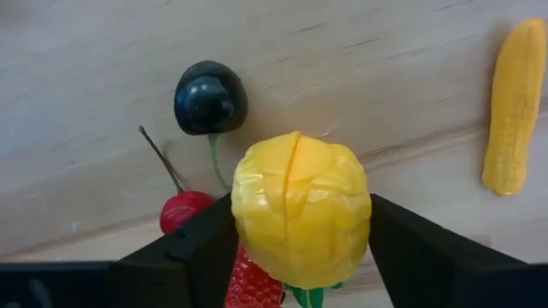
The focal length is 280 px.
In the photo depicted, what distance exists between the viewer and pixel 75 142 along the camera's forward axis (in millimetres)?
114

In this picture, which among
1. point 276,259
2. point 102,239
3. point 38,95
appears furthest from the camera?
point 102,239

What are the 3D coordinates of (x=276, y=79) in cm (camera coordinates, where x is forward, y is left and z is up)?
(10.3, 0.0, 2.8)

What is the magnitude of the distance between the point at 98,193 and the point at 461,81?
6.17 inches

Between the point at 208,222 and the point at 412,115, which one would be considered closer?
the point at 208,222

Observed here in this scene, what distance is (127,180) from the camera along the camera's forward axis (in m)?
0.12

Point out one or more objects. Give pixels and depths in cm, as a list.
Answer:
- dark cherry (211, 97): 8.8 cm
- yellow ridged fruit (301, 210): 8.0 cm
- red cherry (182, 210): 10.6 cm

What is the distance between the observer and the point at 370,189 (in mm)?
122

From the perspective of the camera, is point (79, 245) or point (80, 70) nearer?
point (80, 70)

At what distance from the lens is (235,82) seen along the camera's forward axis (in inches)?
3.67

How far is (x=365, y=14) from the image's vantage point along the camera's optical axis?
9.4 centimetres

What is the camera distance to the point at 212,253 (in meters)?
0.07

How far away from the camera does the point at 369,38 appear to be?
0.10 m

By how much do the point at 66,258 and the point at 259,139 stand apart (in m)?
0.12

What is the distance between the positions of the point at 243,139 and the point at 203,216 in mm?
40

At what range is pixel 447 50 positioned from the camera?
98 millimetres

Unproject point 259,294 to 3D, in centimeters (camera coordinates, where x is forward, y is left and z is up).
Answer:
(11.9, 0.7, -6.0)

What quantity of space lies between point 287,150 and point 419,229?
44mm
